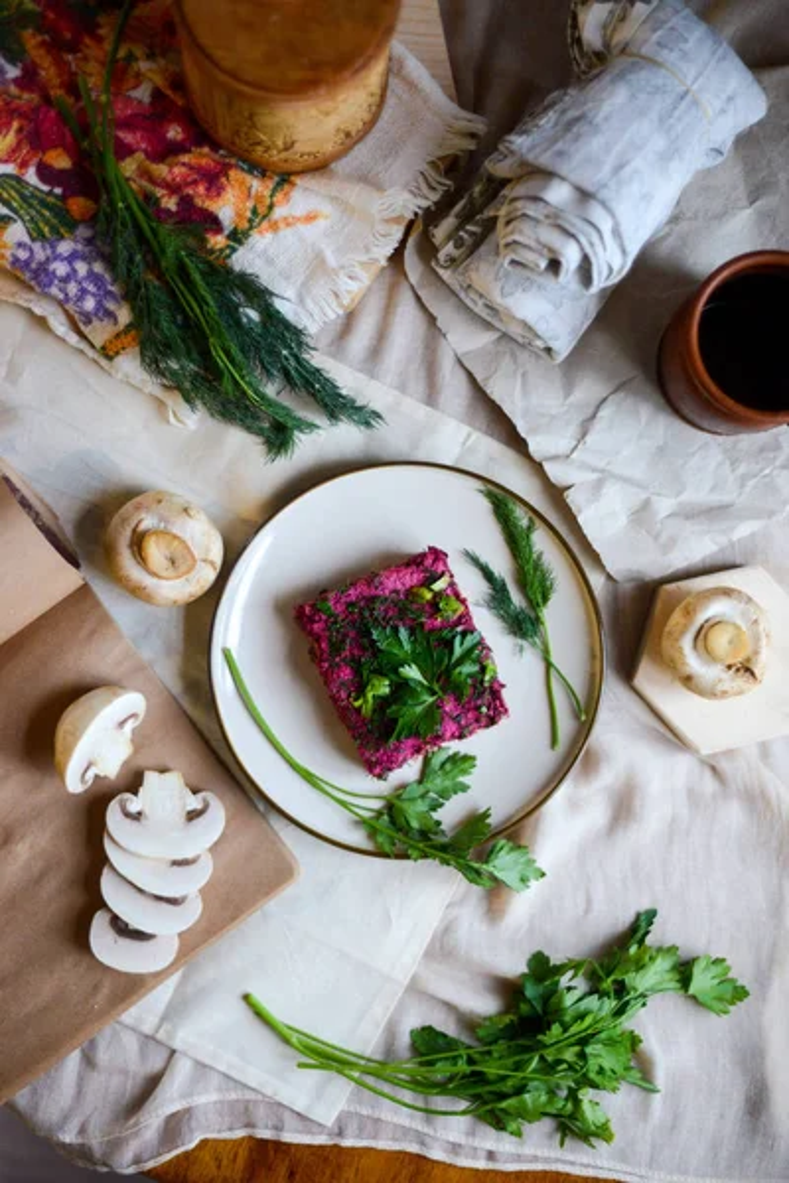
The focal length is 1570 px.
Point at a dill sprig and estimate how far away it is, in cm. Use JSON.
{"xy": [531, 592], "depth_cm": 82.0}
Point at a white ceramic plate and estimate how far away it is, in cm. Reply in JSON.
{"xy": [356, 551], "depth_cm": 82.2}
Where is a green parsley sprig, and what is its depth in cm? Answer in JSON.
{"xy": [537, 1040], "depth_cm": 79.9}
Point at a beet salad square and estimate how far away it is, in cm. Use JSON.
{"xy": [403, 661], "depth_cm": 78.5}
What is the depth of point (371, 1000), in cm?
81.9
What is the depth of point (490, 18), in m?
0.84
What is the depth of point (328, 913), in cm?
82.1
